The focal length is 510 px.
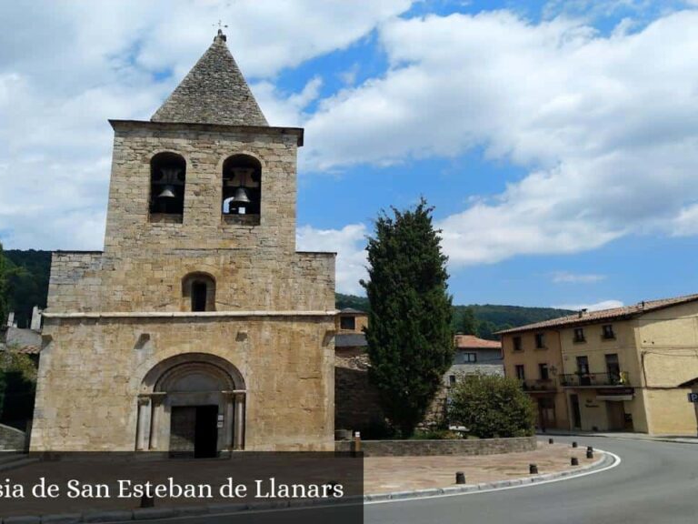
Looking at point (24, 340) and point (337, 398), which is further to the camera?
point (24, 340)

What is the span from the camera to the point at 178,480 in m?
12.8

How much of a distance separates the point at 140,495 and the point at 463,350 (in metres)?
34.3

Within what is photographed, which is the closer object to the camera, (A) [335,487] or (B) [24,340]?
(A) [335,487]

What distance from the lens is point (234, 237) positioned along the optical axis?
1860 centimetres

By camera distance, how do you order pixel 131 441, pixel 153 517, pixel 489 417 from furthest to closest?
1. pixel 489 417
2. pixel 131 441
3. pixel 153 517

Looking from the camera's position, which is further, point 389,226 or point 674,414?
point 674,414

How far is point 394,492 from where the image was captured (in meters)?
10.7

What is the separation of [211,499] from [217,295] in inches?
343

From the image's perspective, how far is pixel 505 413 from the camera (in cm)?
2003

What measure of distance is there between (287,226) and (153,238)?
4580mm

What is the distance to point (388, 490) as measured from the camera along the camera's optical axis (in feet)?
36.1

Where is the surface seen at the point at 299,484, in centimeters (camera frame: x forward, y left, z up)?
(1206, 112, -515)

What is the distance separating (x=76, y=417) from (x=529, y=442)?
15785 millimetres

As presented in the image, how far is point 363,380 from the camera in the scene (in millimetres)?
22401

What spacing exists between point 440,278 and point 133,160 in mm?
12871

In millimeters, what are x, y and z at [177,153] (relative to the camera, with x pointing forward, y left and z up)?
(19114, 6111, 3904)

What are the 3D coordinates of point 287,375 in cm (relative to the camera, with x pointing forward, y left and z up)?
(1749, 202, -380)

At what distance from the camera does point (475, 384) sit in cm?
2098

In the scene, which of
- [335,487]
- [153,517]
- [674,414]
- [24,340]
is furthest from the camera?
[24,340]

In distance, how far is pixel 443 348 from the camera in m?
21.2

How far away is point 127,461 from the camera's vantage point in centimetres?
1628

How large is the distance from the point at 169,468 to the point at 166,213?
28.7ft
